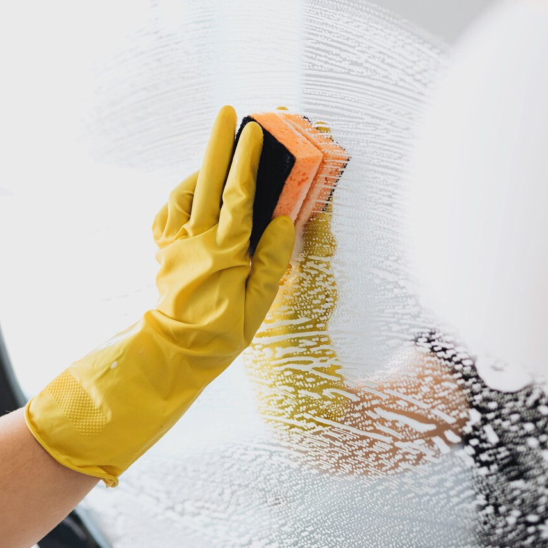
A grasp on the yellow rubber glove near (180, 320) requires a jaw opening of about 3.8 in.
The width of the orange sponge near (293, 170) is 2.8 in.
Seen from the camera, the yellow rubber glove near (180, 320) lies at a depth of 17.9 in.
